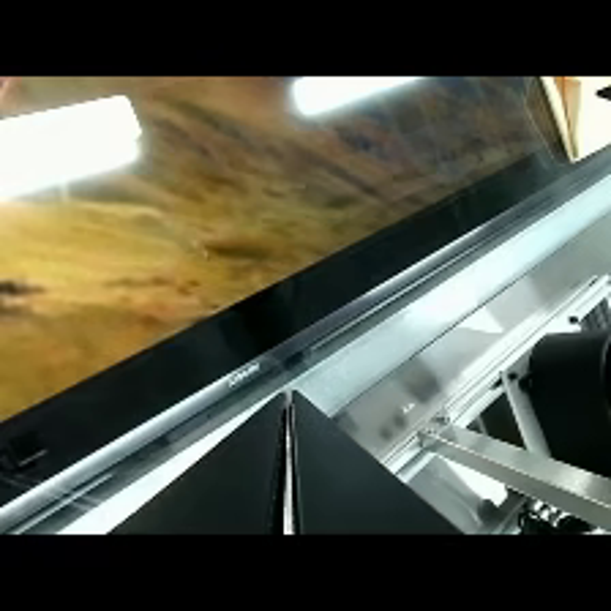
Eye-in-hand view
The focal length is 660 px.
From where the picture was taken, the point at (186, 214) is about 44.1 cm away.
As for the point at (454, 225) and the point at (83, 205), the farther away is the point at (454, 225).
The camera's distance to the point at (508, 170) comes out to 67.3 cm.
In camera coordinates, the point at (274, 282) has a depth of 48.4 cm.
